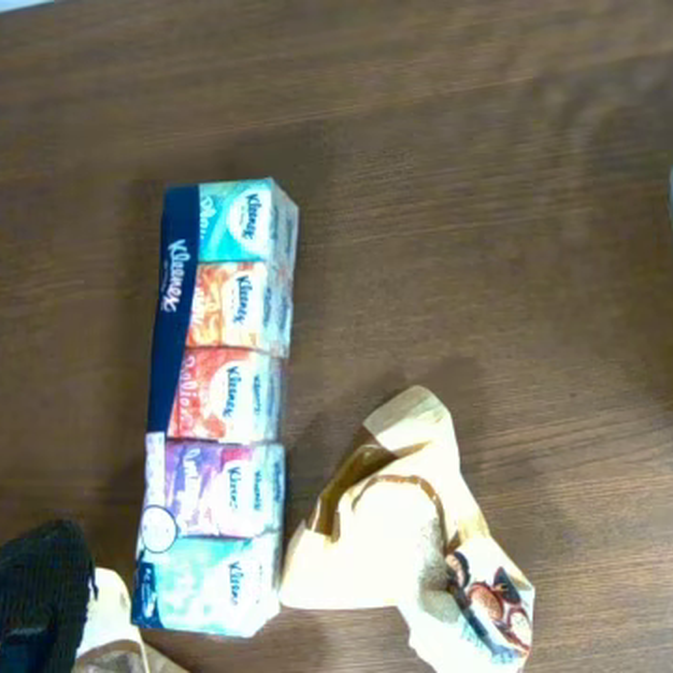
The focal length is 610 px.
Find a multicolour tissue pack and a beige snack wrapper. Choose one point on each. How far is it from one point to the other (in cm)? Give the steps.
Multicolour tissue pack: pixel (212, 520), depth ≈ 34.3 cm
Beige snack wrapper: pixel (395, 548), depth ≈ 35.4 cm
Offset across the image ≈ 10.5 cm
Depth offset = 35.4 − 34.3 = 1.1 cm
Straight-line distance = √(offset across the image² + depth offset²) = √(10.5² + 1.1²) = 10.6 cm
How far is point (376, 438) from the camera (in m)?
0.365
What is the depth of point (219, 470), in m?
0.344
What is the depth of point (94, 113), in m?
0.464
